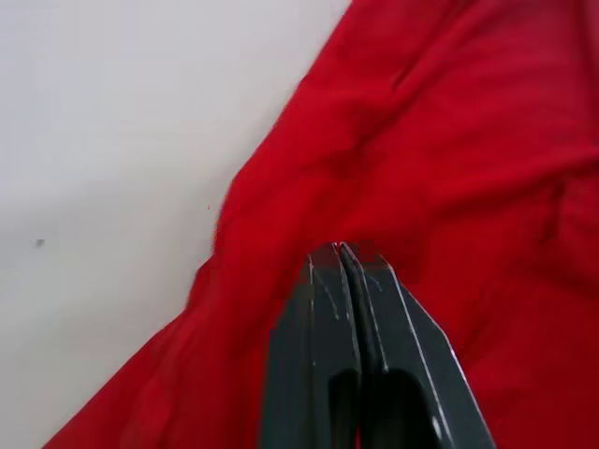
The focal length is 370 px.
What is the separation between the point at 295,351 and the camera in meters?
0.06

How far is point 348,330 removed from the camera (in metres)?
0.06

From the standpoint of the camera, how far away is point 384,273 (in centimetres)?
7.2

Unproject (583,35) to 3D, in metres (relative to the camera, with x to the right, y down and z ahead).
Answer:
(0.157, -0.104, 0.202)

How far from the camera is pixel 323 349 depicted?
5.9 centimetres

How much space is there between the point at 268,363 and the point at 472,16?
0.679 feet

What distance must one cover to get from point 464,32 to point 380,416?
0.637 ft

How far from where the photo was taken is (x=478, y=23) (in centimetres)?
19.0

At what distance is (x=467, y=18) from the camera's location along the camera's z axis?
18.9 centimetres

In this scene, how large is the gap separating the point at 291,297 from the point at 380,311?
17 mm

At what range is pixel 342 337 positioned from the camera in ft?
0.20

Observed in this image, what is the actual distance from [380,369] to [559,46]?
0.22m

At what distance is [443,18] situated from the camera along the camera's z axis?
7.37 inches

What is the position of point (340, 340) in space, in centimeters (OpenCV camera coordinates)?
(0.7, 1.9, 6.0)

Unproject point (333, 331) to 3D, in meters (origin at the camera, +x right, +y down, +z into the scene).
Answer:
(0.006, 0.018, 0.061)

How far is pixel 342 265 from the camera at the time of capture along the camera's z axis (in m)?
0.08
